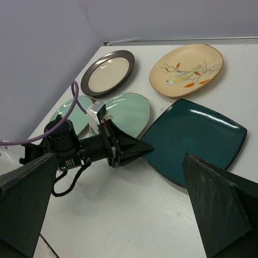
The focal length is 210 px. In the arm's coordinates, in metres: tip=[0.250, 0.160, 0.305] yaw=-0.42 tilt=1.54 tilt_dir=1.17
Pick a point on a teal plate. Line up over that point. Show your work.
Teal plate: pixel (198, 137)
Going straight down, the gripper lands at: (204, 240)
Offset right in the image ~ 0.037 m, after correcting for the viewing angle (in raw pixels, the point is left of the landing spot)
Offset up in the image ~ 0.198 m
Image right, in the arm's axes = (cos(yaw), sin(yaw)) = (cos(-0.42), sin(-0.42)) = (0.913, -0.408)
Image up, in the arm's axes = (-sin(yaw), cos(yaw)) = (0.408, 0.913)
Move = offset right * image right + offset up * image up = 0.037 * (0.913, -0.408) + 0.198 * (0.408, 0.913) = (0.115, 0.166) m
Goal = tip + move = (0.250, 0.160) + (0.115, 0.166) = (0.365, 0.326) m
Length of the move = sqrt(0.115**2 + 0.166**2) = 0.202 m
Lined up before moving (within 0.02 m)? 0.202 >= 0.02, so no
